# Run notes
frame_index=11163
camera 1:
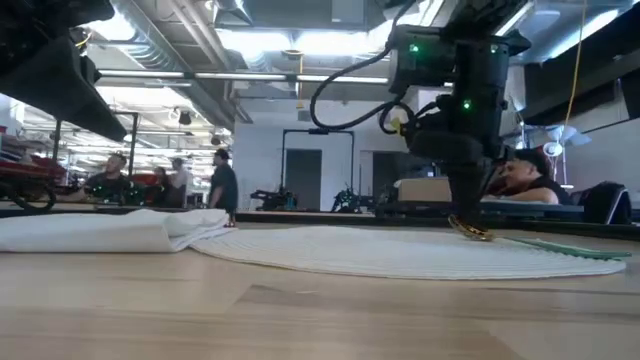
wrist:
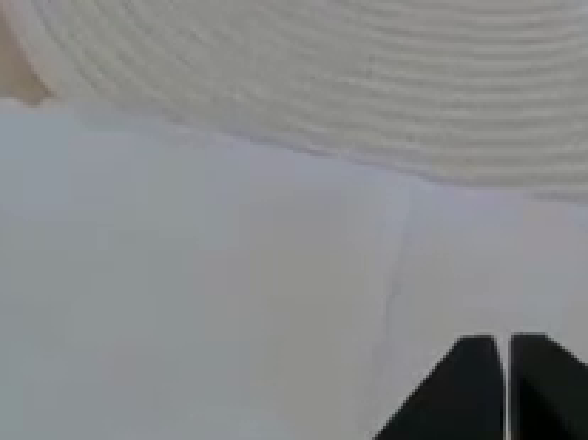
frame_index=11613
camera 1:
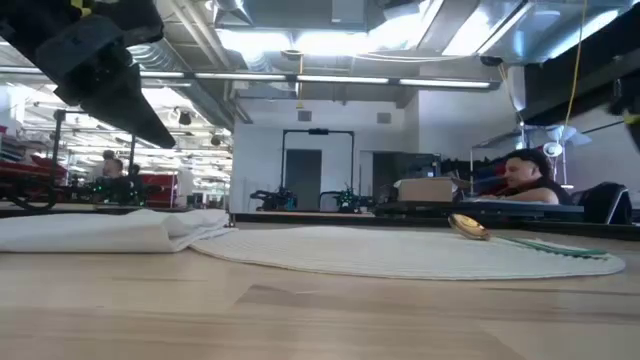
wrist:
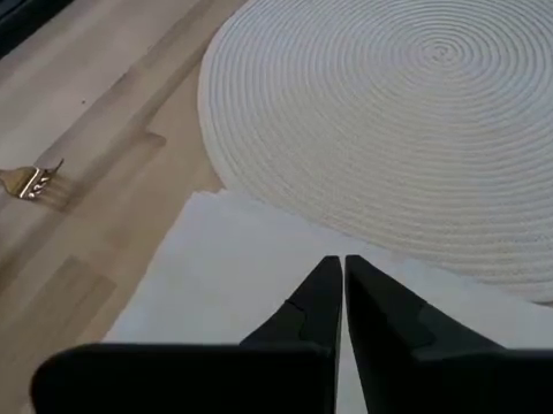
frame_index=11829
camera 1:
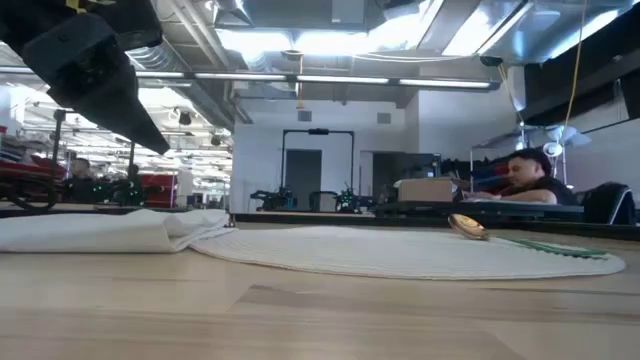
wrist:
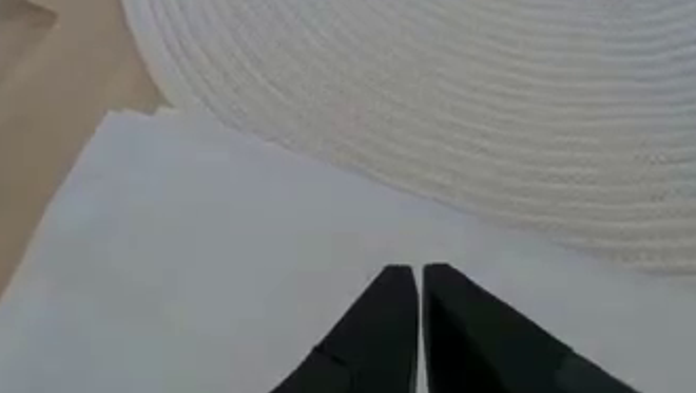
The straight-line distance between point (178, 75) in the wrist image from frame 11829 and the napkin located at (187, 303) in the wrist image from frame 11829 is 8.7 cm.
